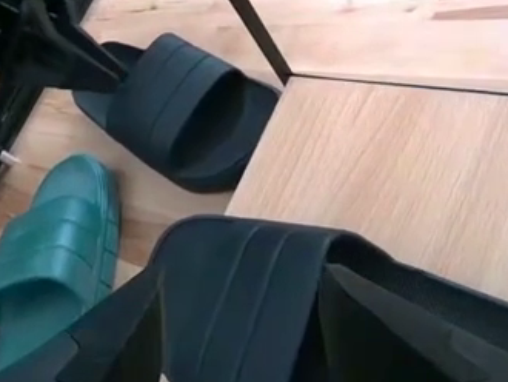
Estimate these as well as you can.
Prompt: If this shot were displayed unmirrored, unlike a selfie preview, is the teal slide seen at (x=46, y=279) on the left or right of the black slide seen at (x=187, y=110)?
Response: left

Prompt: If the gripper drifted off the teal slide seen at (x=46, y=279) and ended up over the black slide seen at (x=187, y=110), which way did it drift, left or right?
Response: right

